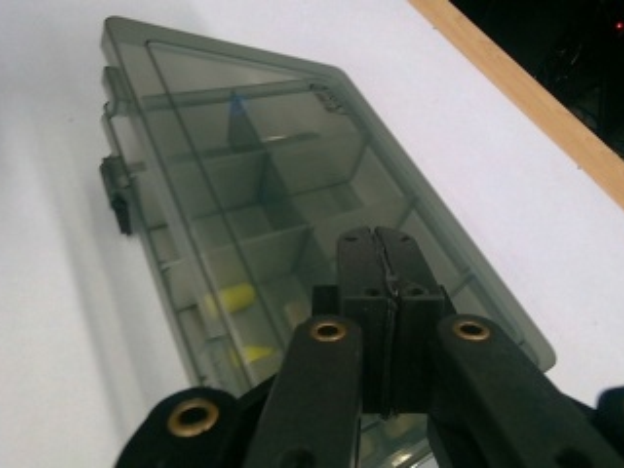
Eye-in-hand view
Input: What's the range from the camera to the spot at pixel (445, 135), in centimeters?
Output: 32.1 centimeters
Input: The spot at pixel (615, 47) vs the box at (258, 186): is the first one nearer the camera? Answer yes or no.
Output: no
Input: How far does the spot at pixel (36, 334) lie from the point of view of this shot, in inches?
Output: 7.2 inches
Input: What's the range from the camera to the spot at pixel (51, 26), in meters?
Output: 0.297 meters
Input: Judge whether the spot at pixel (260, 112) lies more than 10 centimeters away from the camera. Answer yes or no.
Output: yes
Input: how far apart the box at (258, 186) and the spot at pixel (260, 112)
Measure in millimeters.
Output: 41 millimeters
